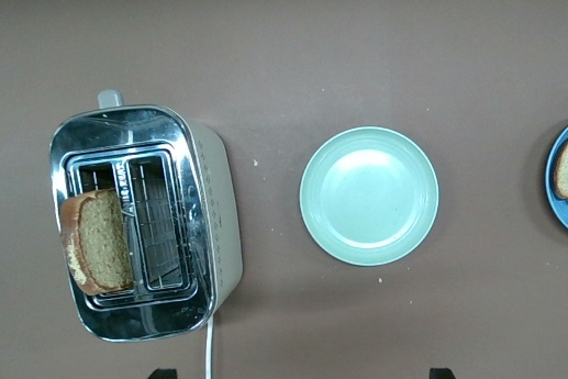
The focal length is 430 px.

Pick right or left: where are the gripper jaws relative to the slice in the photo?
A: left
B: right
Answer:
B: right
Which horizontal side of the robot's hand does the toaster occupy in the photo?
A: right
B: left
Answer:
B: left
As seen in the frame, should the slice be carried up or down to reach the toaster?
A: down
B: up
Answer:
B: up
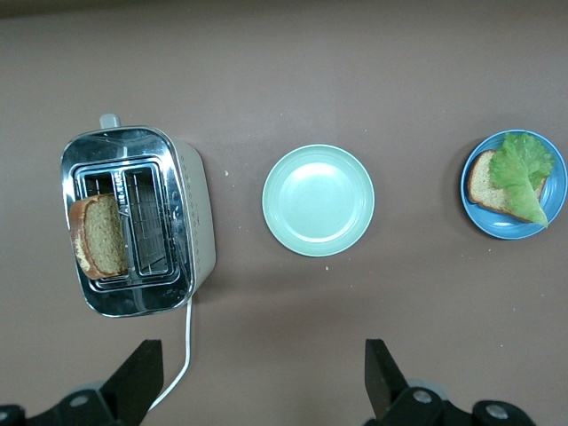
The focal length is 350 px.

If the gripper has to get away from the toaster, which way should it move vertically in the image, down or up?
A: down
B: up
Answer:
A: down
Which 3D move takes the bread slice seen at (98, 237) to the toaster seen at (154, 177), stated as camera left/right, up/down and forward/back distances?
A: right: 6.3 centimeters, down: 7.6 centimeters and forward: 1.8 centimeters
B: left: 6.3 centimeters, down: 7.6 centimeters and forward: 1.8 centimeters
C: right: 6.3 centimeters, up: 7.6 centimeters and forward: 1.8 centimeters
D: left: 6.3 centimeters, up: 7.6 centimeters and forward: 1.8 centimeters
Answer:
C: right: 6.3 centimeters, up: 7.6 centimeters and forward: 1.8 centimeters
